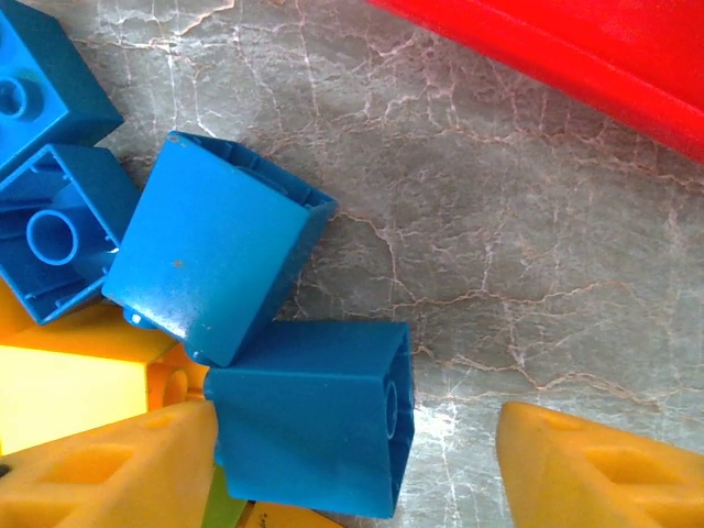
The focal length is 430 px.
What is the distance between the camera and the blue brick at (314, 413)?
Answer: 8.7 cm
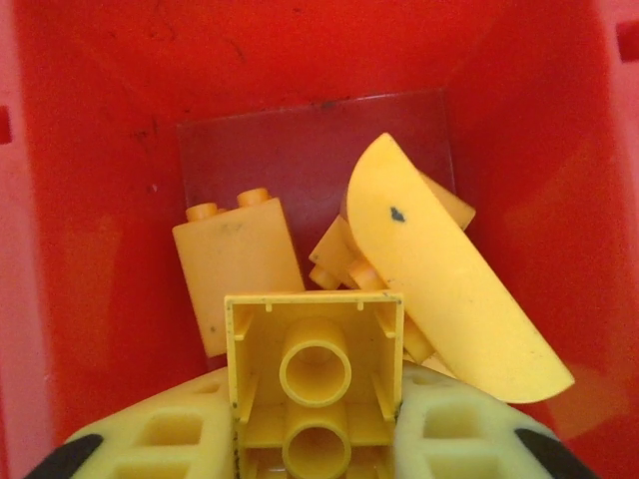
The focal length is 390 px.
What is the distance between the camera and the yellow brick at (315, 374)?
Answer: 8.1 cm
